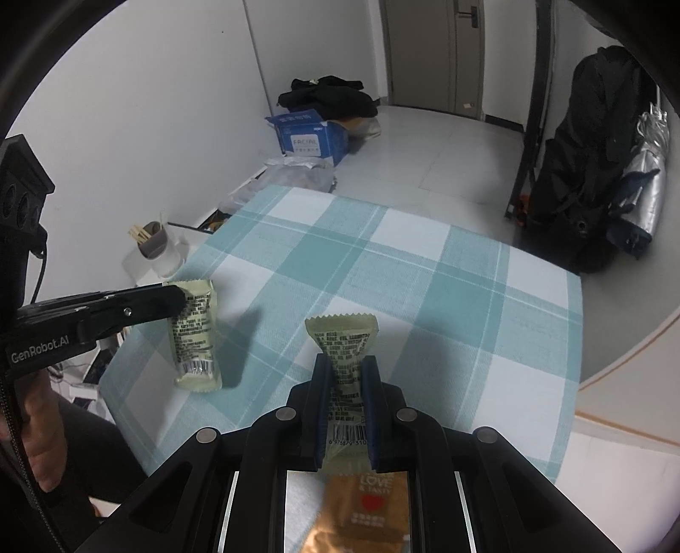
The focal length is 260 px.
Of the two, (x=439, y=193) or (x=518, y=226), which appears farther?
(x=439, y=193)

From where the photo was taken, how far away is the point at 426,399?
0.562 ft

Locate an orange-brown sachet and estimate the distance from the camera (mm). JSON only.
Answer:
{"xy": [370, 506], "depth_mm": 130}

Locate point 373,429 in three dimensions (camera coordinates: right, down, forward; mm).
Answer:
(8, 42, 75)

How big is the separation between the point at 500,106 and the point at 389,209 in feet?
7.255

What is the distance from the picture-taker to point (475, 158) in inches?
46.92

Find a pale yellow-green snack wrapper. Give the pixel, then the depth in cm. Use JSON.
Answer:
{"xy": [196, 336], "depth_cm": 14.8}

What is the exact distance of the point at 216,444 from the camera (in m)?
0.062

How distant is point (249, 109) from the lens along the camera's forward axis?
3.025 feet

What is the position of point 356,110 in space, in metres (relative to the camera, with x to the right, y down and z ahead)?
(0.046, -0.910, 1.064)

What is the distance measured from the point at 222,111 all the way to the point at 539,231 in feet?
3.843

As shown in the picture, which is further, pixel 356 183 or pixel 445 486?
pixel 356 183

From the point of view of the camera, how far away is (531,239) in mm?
394

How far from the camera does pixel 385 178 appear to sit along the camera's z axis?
111.8cm

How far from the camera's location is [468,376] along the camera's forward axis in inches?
6.88

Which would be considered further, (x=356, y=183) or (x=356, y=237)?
(x=356, y=183)

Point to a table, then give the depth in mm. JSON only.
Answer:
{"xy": [425, 272], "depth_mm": 235}

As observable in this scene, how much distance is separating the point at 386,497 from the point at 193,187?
113.2 cm

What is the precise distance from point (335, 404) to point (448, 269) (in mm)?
171

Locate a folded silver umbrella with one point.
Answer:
(648, 170)

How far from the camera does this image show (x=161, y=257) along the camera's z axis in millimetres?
662
